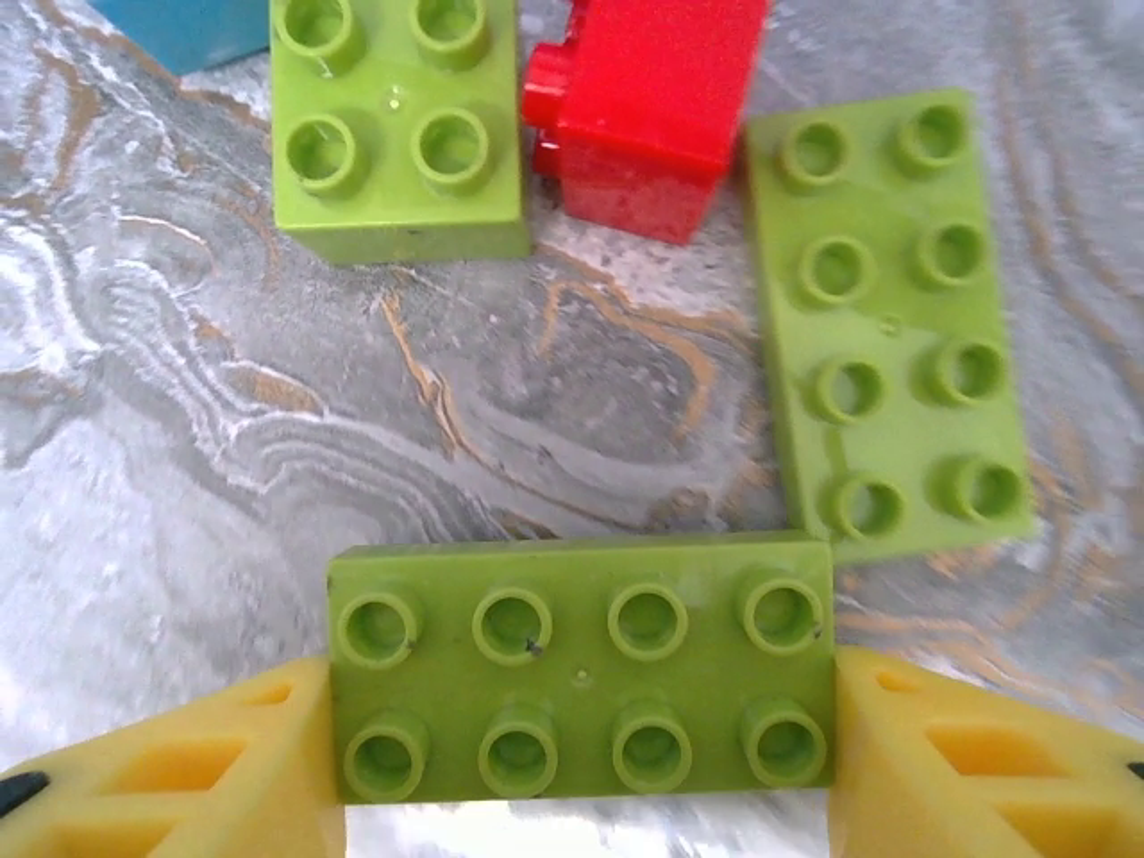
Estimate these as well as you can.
Q1. Using pixel coordinates with the origin at the top-left corner, does the lime green brick at (900, 438) have a smaller x value than the lime green lego at (395, 134)?
A1. no

Q2. Stitching this image onto the left end of a panorama, would the lime green brick at (900, 438) sit nearer the stitch line than the far edge?
A2. yes

Q3. After spinning the image half a turn, is the lime green lego at (395, 134) on the left-hand side?
A3. no

